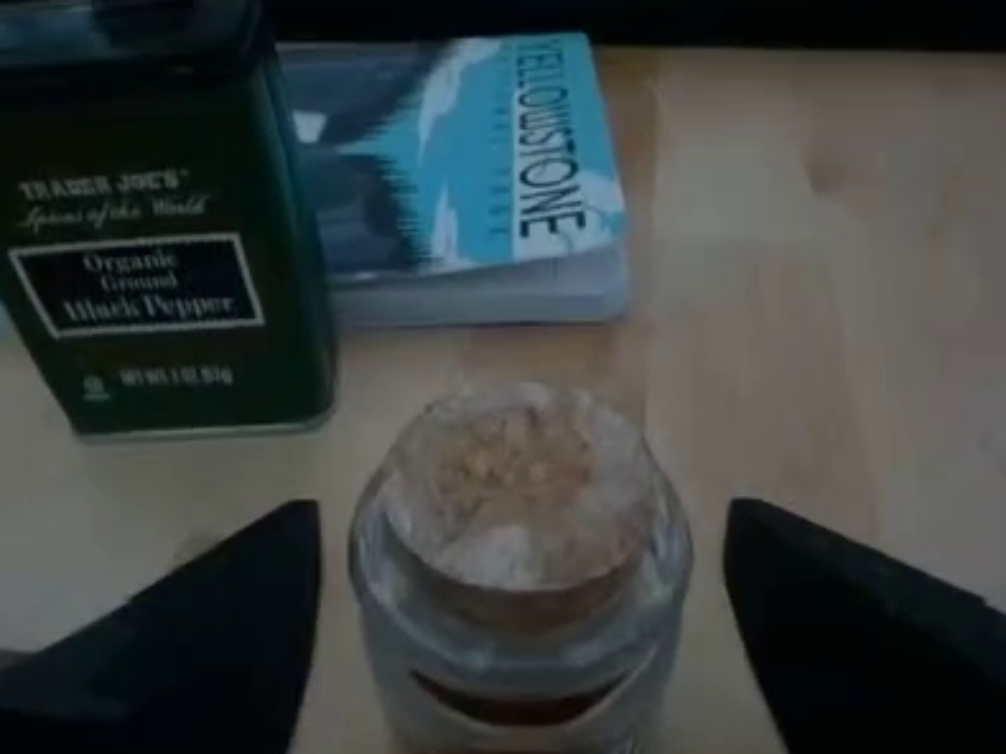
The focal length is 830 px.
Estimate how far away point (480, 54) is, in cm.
29.0
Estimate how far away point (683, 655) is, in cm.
13.7
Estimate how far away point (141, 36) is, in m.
0.130
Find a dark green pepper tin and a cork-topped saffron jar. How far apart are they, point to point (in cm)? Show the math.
Dark green pepper tin: pixel (120, 215), depth ≈ 14.5 cm
Cork-topped saffron jar: pixel (515, 599), depth ≈ 8.1 cm
Difference across the image ≈ 8.1 cm
Depth difference = 14.5 - 8.1 = 6.4 cm
Total distance = √(difference across the image² + depth difference²) = √(8.1² + 6.4²) = 10.3 cm
